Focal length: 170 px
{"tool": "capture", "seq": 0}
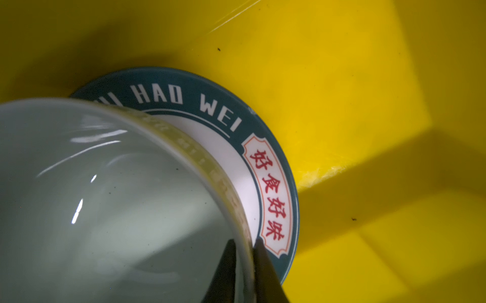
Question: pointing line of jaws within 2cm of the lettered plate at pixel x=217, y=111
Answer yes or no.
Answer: No

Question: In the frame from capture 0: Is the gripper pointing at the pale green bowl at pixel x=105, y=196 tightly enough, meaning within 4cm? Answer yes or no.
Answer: No

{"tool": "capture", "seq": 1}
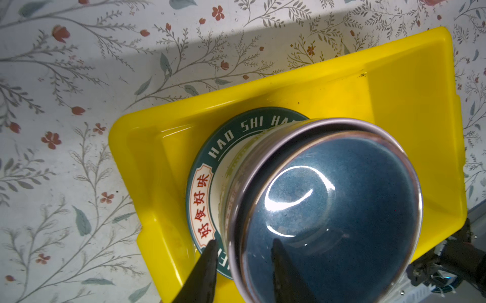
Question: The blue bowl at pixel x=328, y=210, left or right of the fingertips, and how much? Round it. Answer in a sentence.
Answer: It's 9cm right.

